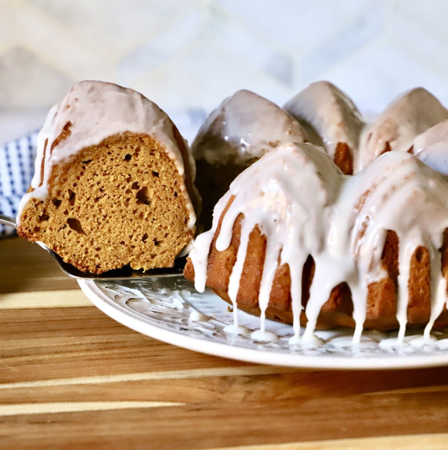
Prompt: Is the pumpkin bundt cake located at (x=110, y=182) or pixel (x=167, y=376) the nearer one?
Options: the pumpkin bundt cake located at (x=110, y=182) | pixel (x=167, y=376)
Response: pixel (x=167, y=376)

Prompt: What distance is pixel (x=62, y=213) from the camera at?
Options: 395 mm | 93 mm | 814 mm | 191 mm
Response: 395 mm

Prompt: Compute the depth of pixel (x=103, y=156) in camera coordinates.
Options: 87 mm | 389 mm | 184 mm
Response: 389 mm

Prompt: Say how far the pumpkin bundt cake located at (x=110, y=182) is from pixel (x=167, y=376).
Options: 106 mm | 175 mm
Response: 106 mm

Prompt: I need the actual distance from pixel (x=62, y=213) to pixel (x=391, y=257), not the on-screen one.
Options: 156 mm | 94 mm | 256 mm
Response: 156 mm

